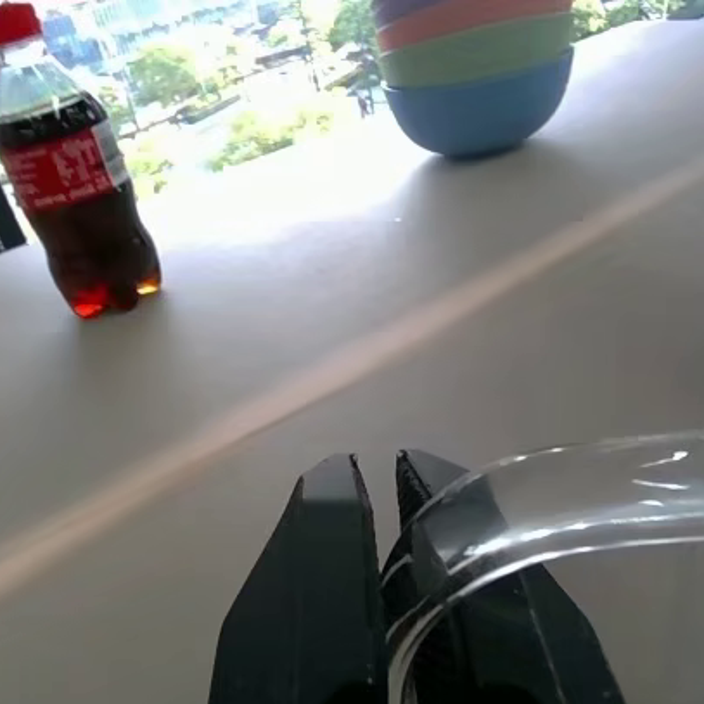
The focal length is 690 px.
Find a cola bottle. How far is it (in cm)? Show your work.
Location: (54, 139)
Edges: (9, 178), (114, 137)
Span in pixels = √((114 − 9)² + (178 − 137)²) = 113 px
Actual span ≈ 5.4 cm
Depth = focal length × actual span ÷ span in pixels = 690 × 5.4 ÷ 113 = 33.0 cm
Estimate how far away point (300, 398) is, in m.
0.255
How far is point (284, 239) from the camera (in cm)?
40.4
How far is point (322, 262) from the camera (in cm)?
36.4
